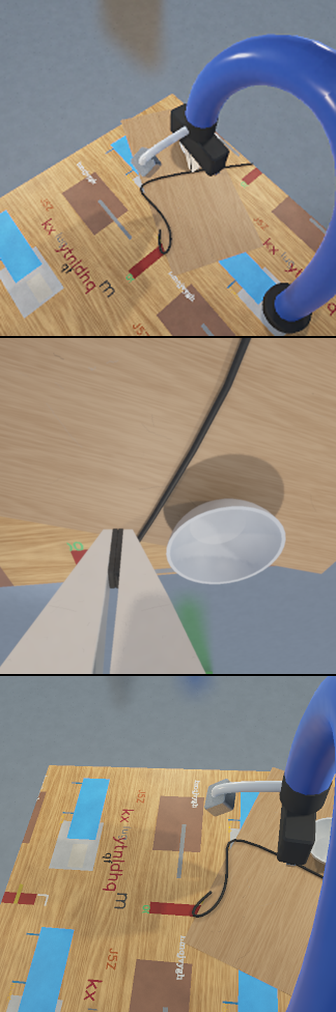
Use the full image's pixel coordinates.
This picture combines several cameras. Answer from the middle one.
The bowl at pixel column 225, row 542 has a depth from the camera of 0.28 m.
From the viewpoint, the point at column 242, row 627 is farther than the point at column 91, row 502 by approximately 2.11 m.
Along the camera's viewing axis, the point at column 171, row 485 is 0.23 m out.
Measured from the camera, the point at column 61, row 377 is 0.18 m away.
